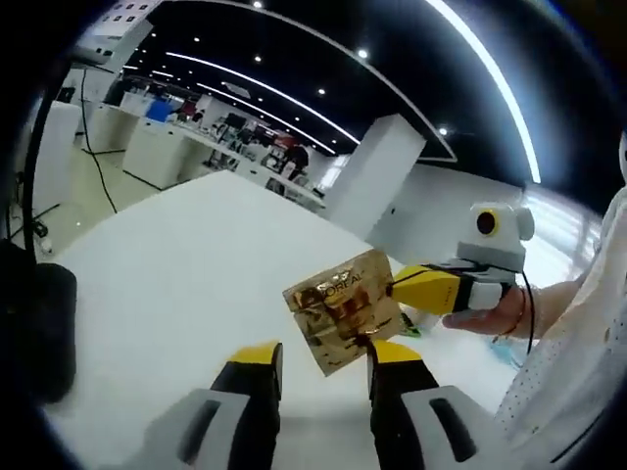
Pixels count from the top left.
- please estimate depth for the white table at x=176, y=264
Answer in metres. Leave out the unit.
= 0.17
- Is pixel x=395, y=125 less than 3.7 meters out from the lens?
= yes
- how far apart the flat gold foil packet at x=341, y=309 and pixel x=471, y=161
Answer in metres. Leave out the unit.
= 3.28
- Next: depth of pixel x=187, y=144 minus depth of the flat gold foil packet at x=341, y=309. Answer in metres. Leave out the unit.
= 1.78
